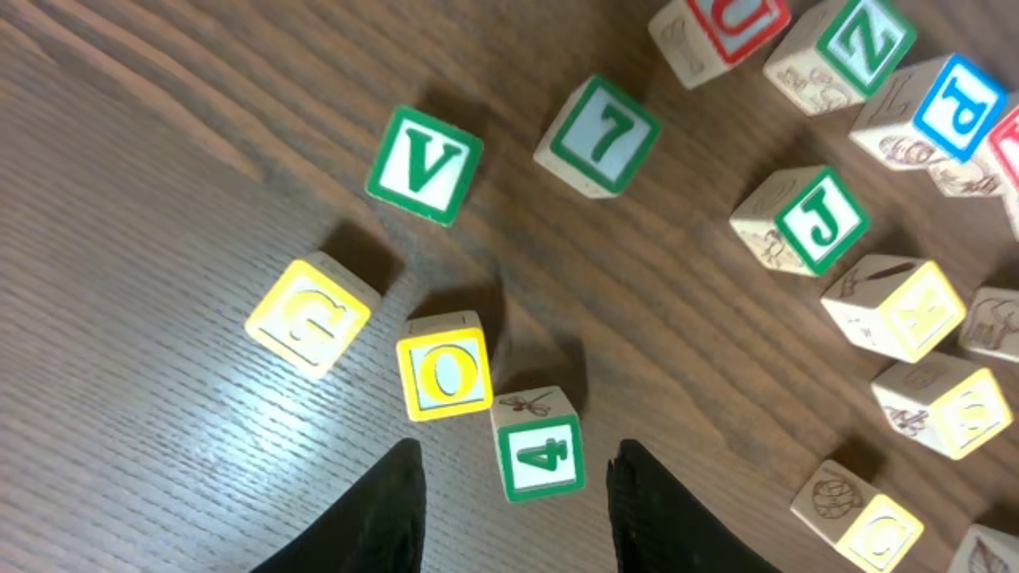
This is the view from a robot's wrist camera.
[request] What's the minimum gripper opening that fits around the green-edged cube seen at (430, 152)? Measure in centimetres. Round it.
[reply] 3
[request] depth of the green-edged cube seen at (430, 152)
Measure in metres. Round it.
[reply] 0.17
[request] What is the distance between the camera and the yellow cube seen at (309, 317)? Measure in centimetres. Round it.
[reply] 17
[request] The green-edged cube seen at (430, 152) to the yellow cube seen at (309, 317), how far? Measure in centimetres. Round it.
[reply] 7
